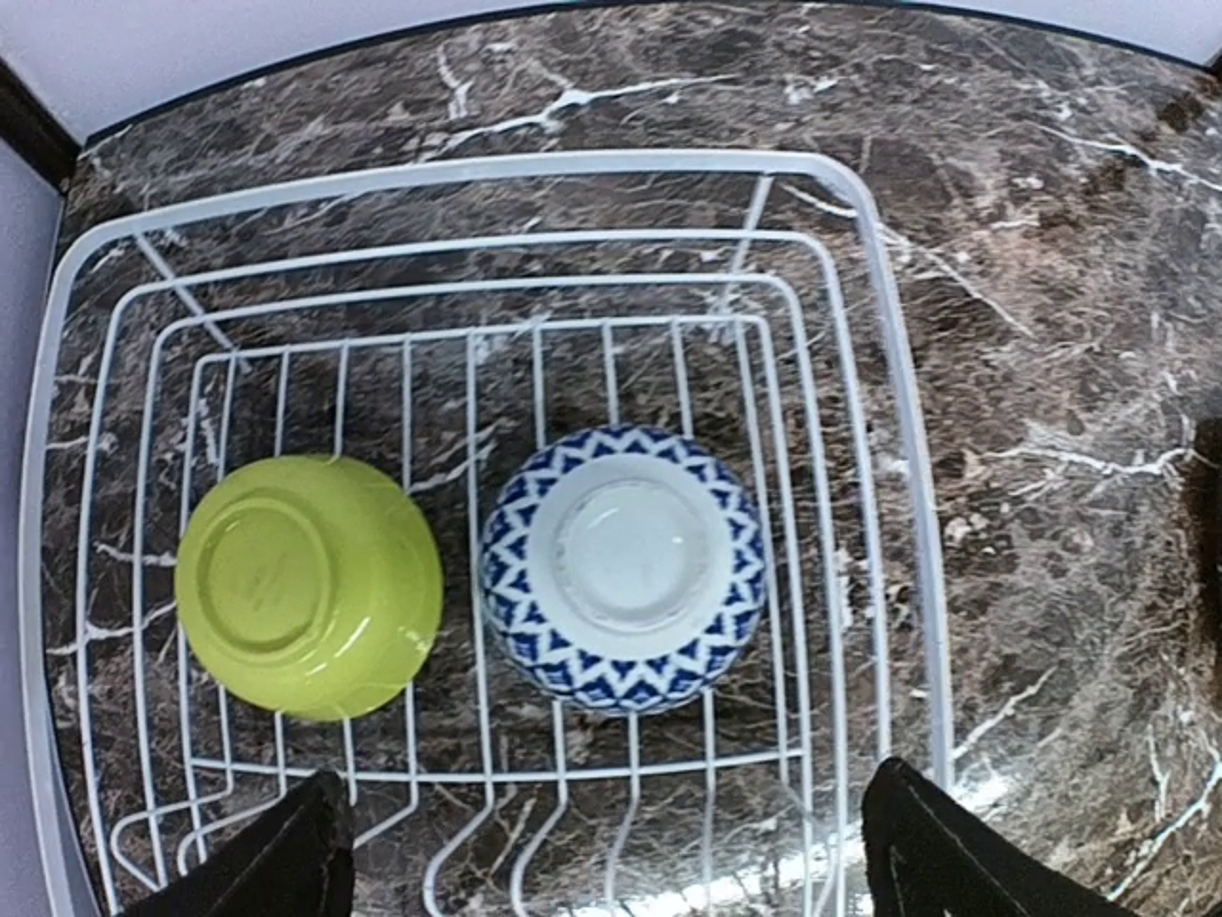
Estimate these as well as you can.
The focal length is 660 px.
Give the depth of the lime-green bowl at [308, 577] relative to the camera. (in millimetres) Digits only.
=> 207
Distance of the blue-white bowl at [621, 553] from the lens, in millimetres? Digits only.
=> 204
What's the blue-white bowl at [621, 553]'s width, in millimetres? Digits only.
=> 100
Determine the distance from the lime-green bowl at [308, 577] to the blue-white bowl at [621, 553]. (in millimetres) Digits only.
=> 107
